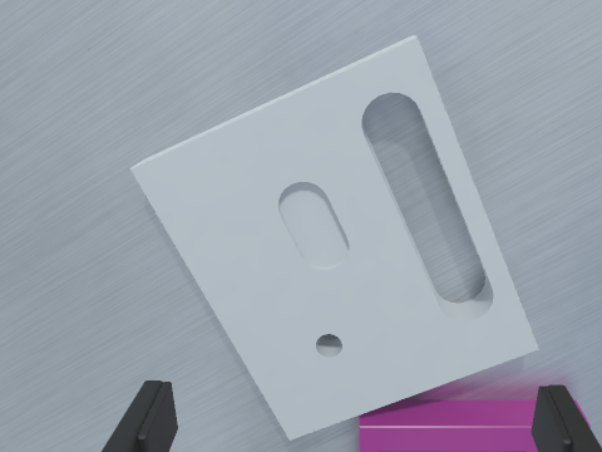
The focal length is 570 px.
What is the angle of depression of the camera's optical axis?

70°

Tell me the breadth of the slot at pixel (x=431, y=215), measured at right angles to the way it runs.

0.024 metres

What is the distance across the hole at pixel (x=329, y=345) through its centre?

0.012 metres

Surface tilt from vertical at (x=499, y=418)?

0°

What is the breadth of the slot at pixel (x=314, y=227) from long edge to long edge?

0.022 metres

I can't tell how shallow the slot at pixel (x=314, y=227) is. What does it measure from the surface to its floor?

0.004 metres

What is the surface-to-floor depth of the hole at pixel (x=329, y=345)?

0.016 metres

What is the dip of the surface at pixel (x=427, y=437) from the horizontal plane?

0°

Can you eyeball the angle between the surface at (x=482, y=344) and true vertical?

90°

